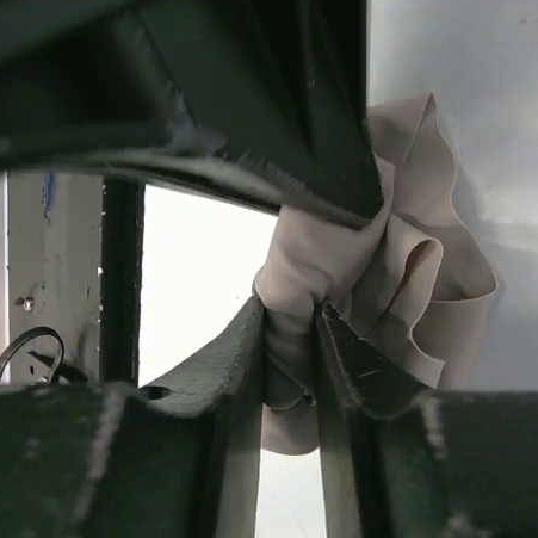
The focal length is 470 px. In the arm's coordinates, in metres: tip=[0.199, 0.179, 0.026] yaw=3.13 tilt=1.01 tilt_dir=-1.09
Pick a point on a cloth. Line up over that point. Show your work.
Cloth: pixel (412, 282)
Where the gripper would land: (320, 301)
Offset right in the picture ≈ 0.038 m
Offset up in the picture ≈ 0.009 m
Picture right, in the arm's axes = (cos(yaw), sin(yaw)) = (cos(3.13), sin(3.13)) = (-1.000, 0.012)
Picture up, in the arm's axes = (-sin(yaw), cos(yaw)) = (-0.012, -1.000)
Move = offset right × picture right + offset up × picture up = 0.038 × (-1.000, 0.012) + 0.009 × (-0.012, -1.000) = (-0.038, -0.009) m
Target = tip + move = (0.199, 0.179) + (-0.038, -0.009) = (0.161, 0.170) m
Distance to move = √((-0.038)² + (-0.009)²) = 0.039 m
Lined up to begin with (within 0.02 m)? 0.039 ≥ 0.02, so no
